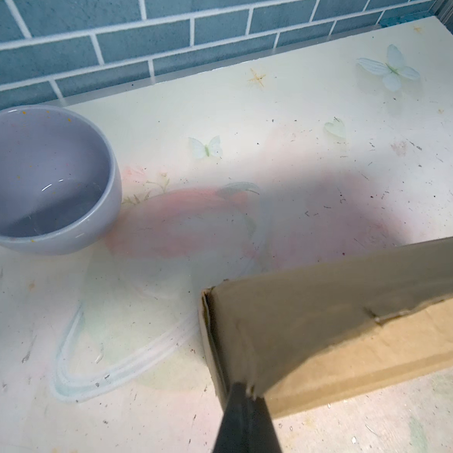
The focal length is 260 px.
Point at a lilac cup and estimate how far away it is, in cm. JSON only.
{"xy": [32, 179], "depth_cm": 25.9}
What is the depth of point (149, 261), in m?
0.27
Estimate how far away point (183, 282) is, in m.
0.27
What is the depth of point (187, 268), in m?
0.28
